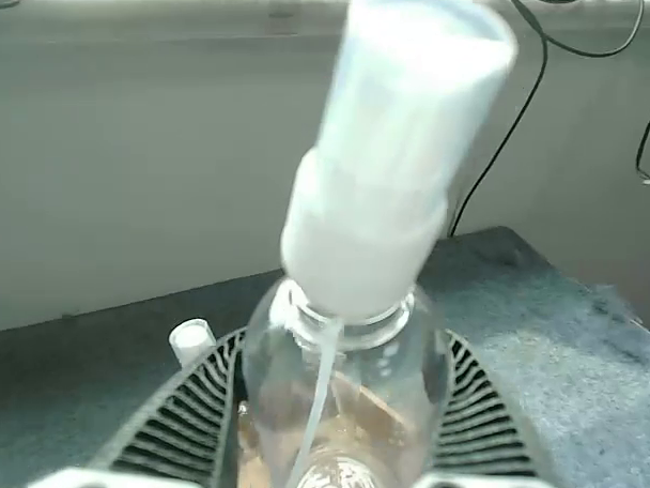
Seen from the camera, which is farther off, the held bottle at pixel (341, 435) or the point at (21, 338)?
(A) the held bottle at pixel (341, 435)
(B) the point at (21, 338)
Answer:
(B) the point at (21, 338)
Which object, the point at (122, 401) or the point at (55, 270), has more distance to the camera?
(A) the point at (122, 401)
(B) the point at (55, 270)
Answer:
(B) the point at (55, 270)
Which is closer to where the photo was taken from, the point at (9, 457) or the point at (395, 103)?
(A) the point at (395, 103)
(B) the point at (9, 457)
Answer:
(A) the point at (395, 103)
